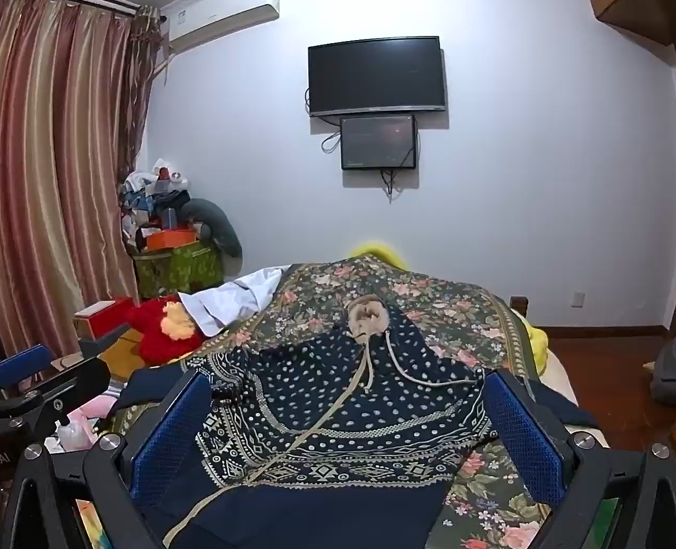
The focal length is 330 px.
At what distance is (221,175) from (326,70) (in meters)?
0.934

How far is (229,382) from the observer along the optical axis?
558 millimetres

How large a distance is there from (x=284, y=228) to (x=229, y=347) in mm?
1305

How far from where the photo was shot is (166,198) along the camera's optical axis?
1.723 m

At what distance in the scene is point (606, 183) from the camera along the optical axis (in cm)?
134.7

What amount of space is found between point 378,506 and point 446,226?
5.316ft

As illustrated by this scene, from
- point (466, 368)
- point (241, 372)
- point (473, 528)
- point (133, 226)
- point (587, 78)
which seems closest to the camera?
point (473, 528)

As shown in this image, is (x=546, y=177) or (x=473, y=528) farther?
(x=546, y=177)

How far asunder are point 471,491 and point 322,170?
1738mm

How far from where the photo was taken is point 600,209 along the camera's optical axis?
1.403 metres

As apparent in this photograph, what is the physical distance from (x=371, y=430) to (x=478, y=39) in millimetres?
1929

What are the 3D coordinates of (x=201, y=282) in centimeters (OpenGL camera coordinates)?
(-83.6, -4.6, -186.6)

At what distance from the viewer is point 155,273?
5.660 feet

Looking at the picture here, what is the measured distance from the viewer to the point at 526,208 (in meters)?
1.544

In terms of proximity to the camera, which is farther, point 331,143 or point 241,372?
point 331,143

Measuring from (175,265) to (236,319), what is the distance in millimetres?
999

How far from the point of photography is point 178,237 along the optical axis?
169.5cm

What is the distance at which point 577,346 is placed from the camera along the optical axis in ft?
5.073

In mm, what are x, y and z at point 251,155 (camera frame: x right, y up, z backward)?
(-536, 736, -1862)

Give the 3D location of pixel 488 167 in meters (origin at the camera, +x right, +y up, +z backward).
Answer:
(0.805, 0.576, -1.546)

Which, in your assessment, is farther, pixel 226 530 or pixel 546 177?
pixel 546 177

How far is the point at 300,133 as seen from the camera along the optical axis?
1.755 metres

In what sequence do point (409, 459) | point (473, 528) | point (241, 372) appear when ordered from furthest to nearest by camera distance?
point (241, 372) → point (409, 459) → point (473, 528)
